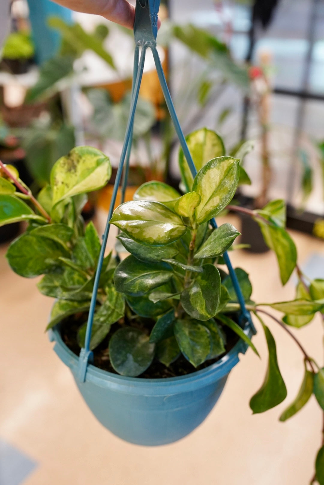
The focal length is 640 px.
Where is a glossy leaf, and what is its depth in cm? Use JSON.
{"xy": [271, 381], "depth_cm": 56.5}
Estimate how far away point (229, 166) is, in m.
0.46
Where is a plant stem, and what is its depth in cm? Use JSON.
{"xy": [291, 335], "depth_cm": 58.0}
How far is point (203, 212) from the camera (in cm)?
48.2
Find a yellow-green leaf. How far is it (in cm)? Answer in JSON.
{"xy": [216, 186], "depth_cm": 47.1}
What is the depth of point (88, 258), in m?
0.58
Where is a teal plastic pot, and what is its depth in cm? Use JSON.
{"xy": [151, 397], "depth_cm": 52.6}
